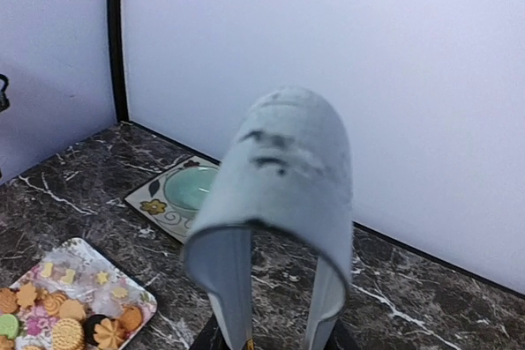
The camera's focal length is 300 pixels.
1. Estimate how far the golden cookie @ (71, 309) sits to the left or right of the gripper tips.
My estimate is 278 mm left.
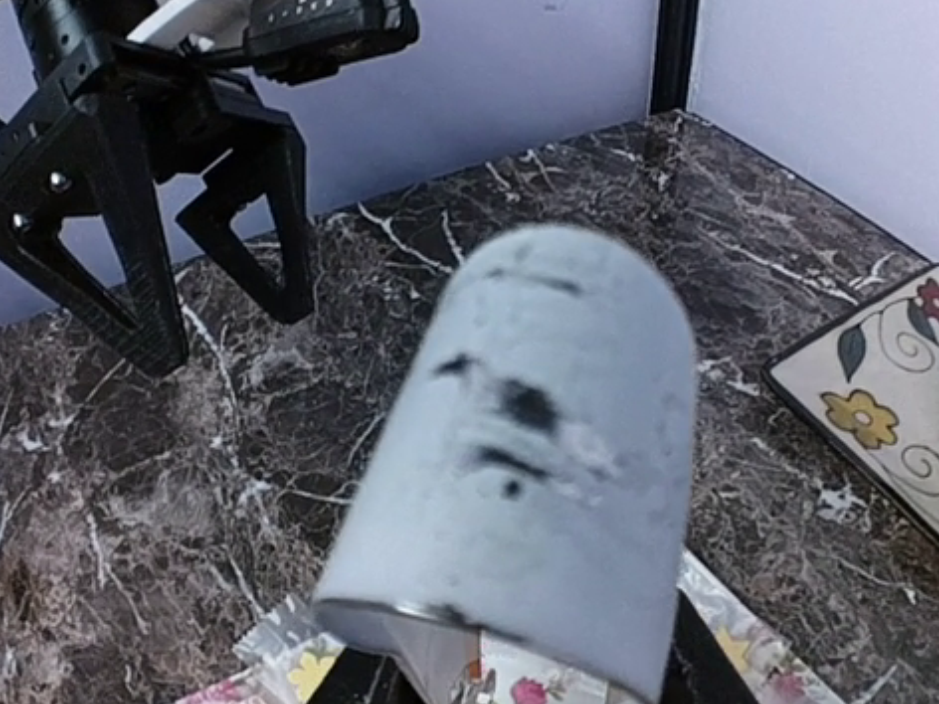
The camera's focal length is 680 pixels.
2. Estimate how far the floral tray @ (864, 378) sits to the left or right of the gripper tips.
My estimate is 200 mm right.
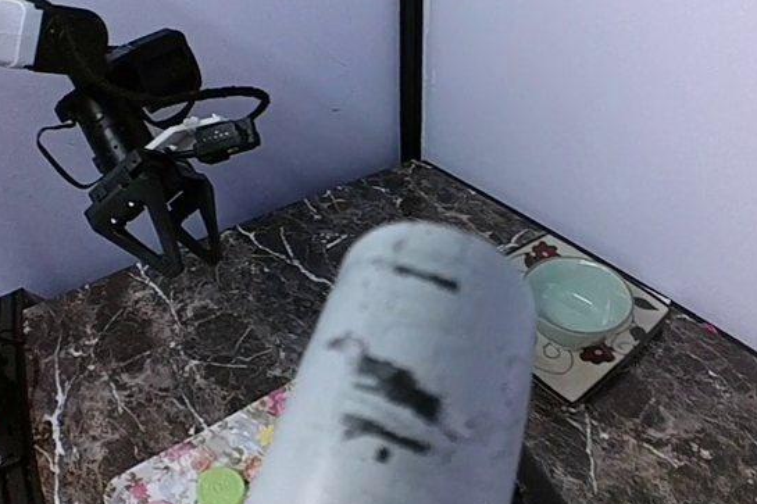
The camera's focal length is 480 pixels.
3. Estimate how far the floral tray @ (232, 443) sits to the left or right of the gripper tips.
My estimate is 168 mm left.
